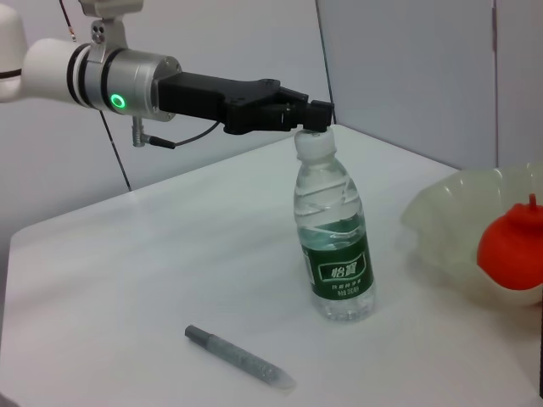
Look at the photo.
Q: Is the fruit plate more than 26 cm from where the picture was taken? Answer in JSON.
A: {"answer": true}
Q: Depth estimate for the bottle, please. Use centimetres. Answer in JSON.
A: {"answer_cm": 43.3}
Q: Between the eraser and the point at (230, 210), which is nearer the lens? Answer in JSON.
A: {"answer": null}
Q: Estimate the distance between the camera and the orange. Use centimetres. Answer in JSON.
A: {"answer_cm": 44.1}
